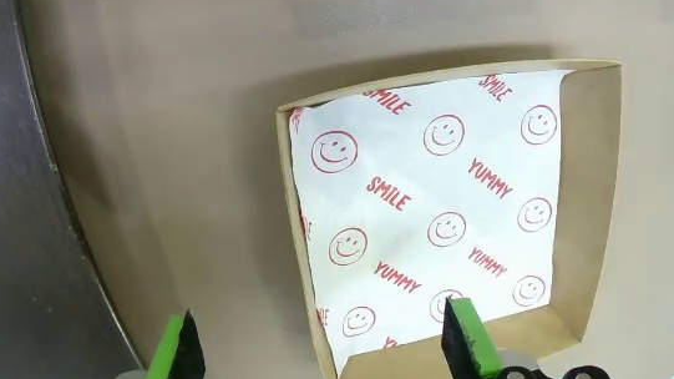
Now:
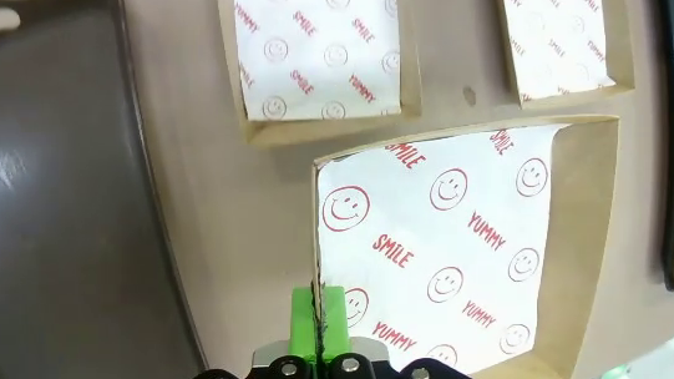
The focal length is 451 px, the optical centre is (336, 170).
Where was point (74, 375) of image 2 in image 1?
out of view
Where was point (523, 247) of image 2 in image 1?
moved
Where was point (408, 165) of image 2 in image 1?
moved
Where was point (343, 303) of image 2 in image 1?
moved
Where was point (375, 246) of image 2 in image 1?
moved
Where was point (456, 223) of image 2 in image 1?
moved
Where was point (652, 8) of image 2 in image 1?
out of view
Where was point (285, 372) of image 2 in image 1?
on the gripper
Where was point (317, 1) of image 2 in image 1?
out of view
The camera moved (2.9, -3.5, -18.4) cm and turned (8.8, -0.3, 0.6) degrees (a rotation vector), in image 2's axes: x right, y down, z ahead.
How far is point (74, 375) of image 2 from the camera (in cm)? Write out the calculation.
Same point in image 1: out of view, so can't triangulate
Depth by eye ≈ 35.8 cm
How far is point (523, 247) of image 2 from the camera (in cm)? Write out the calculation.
Same point in image 1: it moved, so can't triangulate
Depth by eye ≈ 18.5 cm
